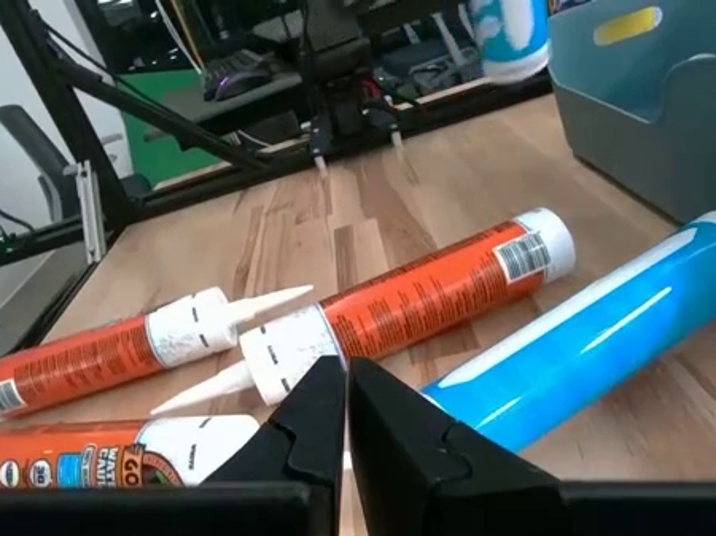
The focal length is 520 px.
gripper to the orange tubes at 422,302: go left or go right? right
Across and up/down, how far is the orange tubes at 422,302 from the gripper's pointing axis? 6.4 cm to the right / 6.6 cm down
